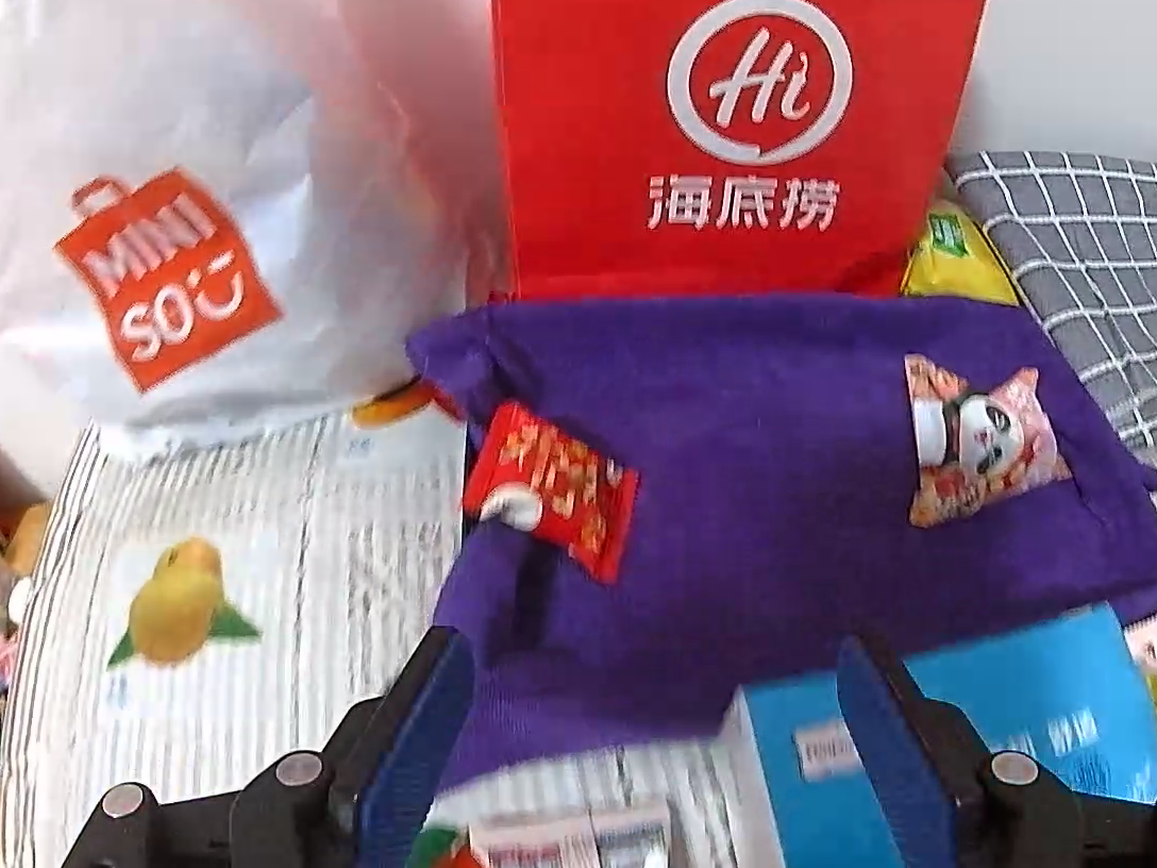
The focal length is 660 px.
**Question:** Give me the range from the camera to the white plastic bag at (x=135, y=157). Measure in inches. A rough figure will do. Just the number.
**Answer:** 6

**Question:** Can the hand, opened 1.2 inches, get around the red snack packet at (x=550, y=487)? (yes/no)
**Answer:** No

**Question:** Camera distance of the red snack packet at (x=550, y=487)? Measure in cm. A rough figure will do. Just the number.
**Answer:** 25

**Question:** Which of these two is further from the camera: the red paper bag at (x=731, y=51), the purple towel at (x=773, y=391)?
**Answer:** purple towel

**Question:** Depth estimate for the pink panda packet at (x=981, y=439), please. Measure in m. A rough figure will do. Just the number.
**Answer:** 0.27

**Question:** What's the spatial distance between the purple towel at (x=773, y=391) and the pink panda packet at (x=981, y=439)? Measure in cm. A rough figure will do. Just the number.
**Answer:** 11

